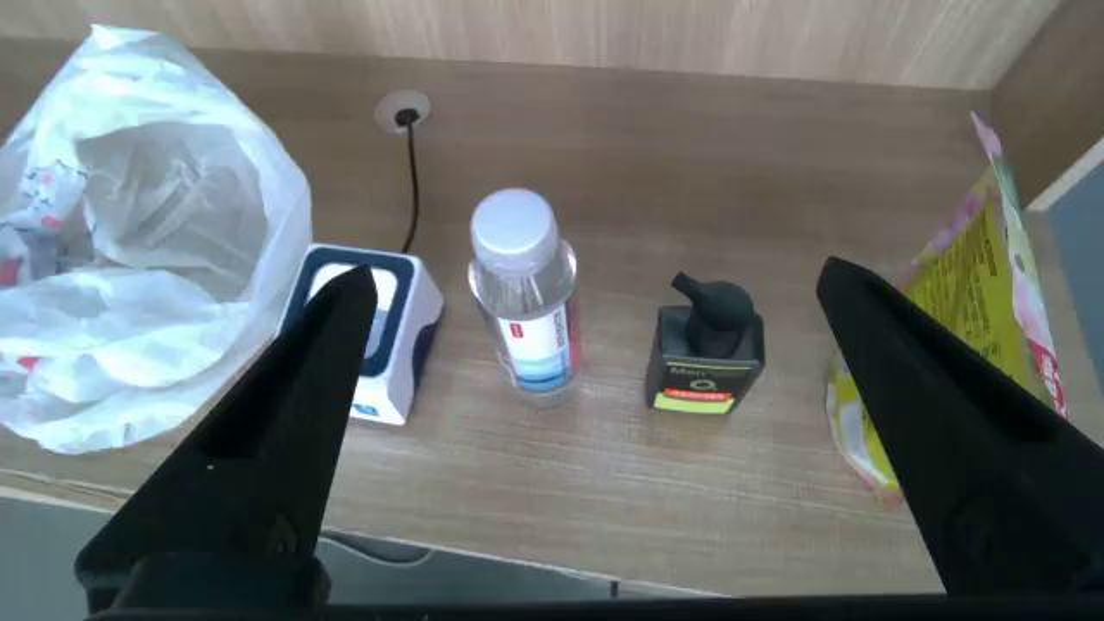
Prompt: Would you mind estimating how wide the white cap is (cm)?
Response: ~4.1 cm

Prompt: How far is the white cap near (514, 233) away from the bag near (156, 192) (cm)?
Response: ~41.6 cm

